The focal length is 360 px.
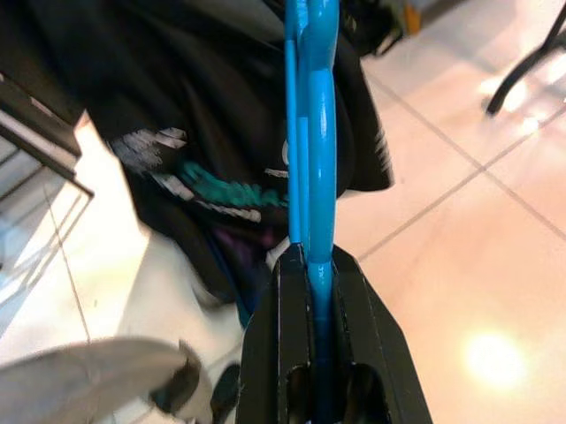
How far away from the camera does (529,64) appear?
80.0cm

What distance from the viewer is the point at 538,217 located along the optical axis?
793 millimetres

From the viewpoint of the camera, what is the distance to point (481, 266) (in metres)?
0.790

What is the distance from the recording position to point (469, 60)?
38.44 inches

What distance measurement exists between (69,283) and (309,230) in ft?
3.956

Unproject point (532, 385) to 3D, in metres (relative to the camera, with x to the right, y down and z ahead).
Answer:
(0.486, 0.346, 0.681)

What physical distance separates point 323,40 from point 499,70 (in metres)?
1.081

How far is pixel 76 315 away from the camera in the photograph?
102.3cm

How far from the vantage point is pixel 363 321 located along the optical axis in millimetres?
71

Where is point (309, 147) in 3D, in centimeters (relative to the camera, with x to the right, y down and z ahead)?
(0.7, -1.4, 8.3)

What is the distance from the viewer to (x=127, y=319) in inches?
38.21

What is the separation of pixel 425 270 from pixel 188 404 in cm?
57.5

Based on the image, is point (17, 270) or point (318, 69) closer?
point (318, 69)

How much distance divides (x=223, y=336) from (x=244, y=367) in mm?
872

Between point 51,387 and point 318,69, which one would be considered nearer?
point 318,69

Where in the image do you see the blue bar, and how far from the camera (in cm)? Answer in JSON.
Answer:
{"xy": [316, 133], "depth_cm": 8.3}

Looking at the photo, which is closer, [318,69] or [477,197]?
[318,69]

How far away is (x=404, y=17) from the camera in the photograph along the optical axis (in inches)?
40.82
